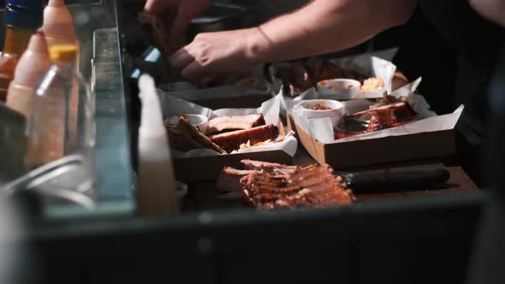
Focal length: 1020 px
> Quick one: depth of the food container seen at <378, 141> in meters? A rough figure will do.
about 1.5 m
